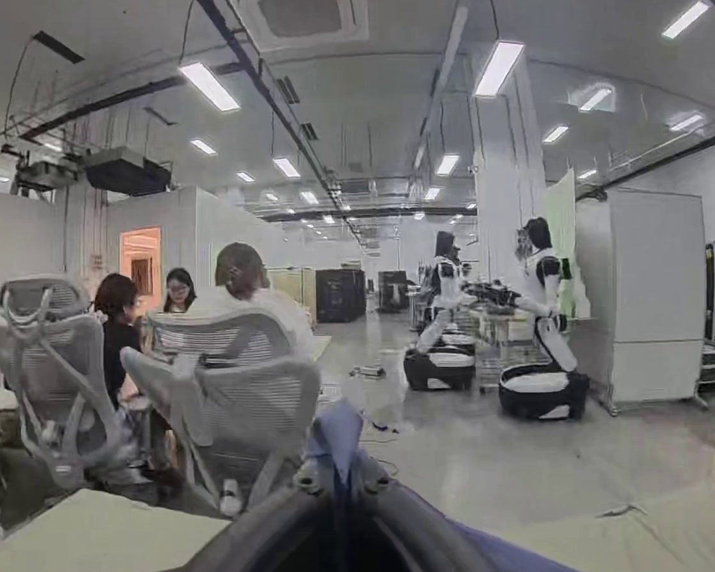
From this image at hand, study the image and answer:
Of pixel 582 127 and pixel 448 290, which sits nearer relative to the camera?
pixel 448 290

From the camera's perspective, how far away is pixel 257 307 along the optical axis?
2.334 feet

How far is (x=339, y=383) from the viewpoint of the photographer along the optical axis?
3631mm

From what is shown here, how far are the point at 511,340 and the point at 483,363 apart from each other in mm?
385

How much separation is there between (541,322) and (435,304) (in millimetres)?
1108

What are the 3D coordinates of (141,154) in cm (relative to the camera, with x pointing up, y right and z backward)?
(235.4, -372.6, -535.1)

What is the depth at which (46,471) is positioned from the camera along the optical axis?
2.845 ft

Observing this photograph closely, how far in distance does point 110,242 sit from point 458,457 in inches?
279.64

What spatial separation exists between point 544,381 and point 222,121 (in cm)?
668.0

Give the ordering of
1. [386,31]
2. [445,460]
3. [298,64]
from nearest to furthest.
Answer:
1. [445,460]
2. [386,31]
3. [298,64]

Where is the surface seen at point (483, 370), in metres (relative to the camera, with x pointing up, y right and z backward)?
(-0.828, 1.269, -3.431)

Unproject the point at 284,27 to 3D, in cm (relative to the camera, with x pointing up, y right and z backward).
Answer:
(214.2, -56.4, -247.1)

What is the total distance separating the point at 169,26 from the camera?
3.473 meters

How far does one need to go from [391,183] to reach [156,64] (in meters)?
5.587

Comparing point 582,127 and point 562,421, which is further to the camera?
point 582,127

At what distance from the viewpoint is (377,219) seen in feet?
25.434

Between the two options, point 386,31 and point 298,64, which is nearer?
point 386,31

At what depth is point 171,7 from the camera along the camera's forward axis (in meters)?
3.218

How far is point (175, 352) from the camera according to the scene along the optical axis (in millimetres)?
690

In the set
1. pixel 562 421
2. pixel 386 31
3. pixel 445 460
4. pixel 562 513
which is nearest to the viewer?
pixel 562 513

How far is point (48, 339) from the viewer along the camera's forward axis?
858mm

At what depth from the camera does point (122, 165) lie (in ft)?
16.536

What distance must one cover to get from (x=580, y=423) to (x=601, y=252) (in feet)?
4.612
